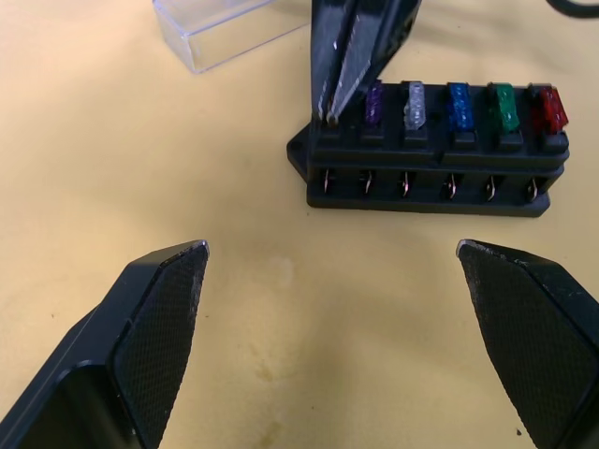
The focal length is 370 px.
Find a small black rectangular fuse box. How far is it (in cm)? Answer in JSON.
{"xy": [488, 153], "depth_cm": 13.1}
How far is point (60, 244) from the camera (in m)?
0.15
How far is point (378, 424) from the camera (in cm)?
11.7
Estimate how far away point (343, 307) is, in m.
0.14
